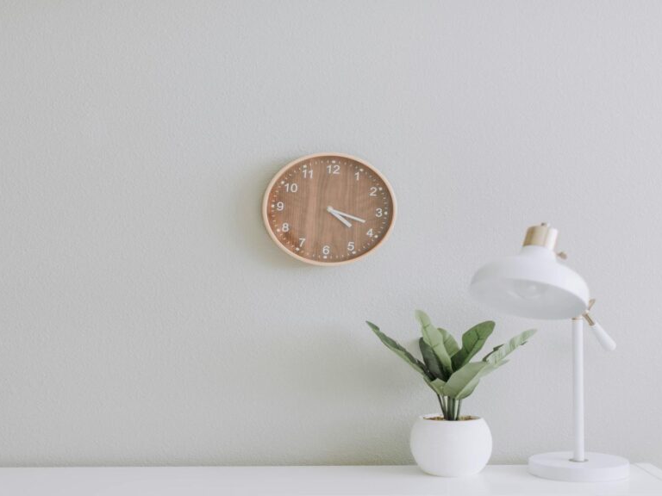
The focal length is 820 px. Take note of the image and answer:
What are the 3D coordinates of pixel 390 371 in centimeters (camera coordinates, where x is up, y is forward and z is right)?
(-29, 193, 14)

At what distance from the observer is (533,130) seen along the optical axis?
1973 millimetres

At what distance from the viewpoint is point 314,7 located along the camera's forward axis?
195cm

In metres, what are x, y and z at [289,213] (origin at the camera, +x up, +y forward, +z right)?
(0.08, 1.90, -0.10)

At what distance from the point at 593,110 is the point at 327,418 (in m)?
0.96

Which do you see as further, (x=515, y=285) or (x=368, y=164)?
(x=368, y=164)

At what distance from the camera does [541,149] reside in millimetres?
1973

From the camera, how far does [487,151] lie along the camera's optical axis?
6.45ft

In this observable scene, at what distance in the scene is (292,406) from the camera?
75.6 inches

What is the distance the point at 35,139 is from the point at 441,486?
1191 mm

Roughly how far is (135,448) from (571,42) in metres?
1.40

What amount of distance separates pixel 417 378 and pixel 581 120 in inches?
28.5

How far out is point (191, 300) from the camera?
1.91 metres

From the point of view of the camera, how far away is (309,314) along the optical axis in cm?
193

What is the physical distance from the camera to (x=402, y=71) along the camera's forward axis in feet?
6.42

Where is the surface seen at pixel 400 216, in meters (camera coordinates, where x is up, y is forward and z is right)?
(0.07, 1.95, 0.16)

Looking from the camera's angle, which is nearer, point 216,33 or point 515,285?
point 515,285

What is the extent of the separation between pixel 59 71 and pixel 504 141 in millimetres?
1061

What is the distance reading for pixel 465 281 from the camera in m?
1.95

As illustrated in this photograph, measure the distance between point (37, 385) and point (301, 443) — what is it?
0.63 m
